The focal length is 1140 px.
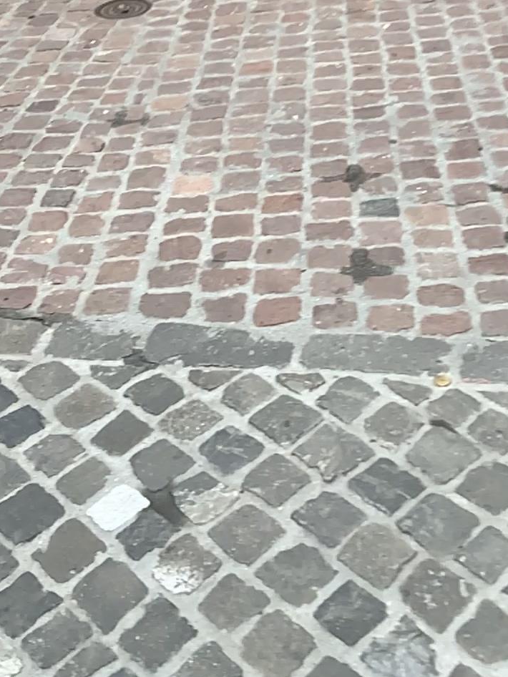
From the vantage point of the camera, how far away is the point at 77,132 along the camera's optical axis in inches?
121

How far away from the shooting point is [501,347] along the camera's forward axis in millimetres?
2110

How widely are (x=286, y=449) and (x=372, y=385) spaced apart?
215 mm

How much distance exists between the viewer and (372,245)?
245cm

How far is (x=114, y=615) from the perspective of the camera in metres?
1.75

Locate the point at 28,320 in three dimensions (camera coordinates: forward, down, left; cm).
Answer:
(235, -4, 46)

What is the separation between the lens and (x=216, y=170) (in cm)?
281

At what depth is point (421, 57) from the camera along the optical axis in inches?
129

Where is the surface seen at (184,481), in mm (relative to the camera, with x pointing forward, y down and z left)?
(1937, 237, 115)

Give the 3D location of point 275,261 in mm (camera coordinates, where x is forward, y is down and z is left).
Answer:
(2436, -165, -47)

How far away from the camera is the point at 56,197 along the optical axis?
278cm

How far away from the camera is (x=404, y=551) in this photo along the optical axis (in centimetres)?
176

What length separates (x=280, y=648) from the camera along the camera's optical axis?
1.67 meters

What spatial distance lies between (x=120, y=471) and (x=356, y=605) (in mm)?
493
